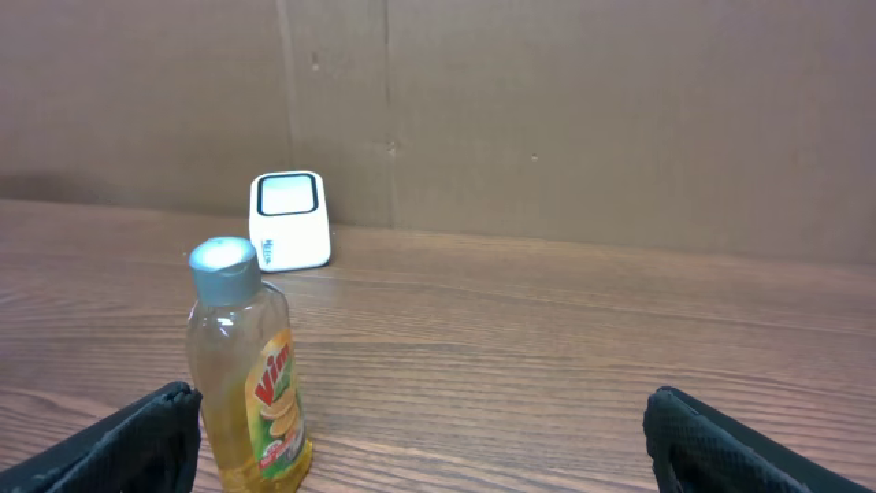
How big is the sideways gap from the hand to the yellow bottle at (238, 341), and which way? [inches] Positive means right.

-3.9

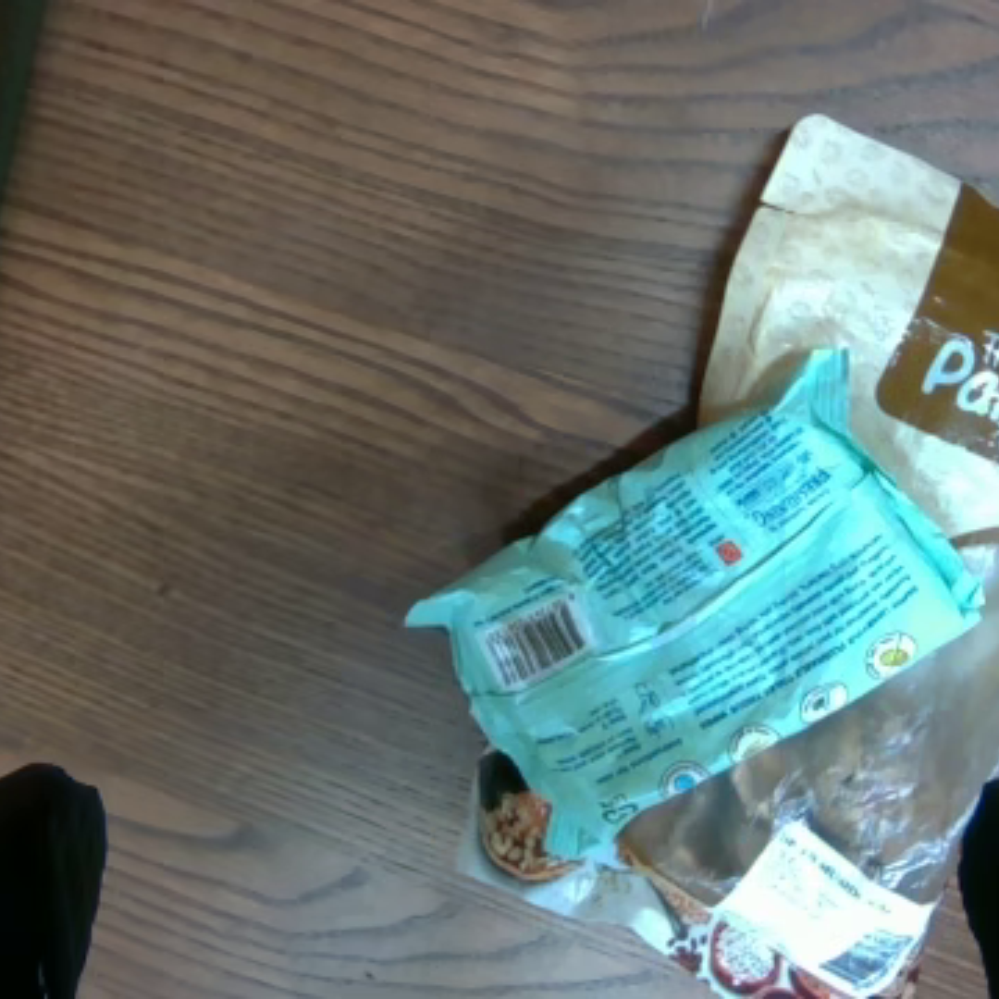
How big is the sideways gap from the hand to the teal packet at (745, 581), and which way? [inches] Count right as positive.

2.1

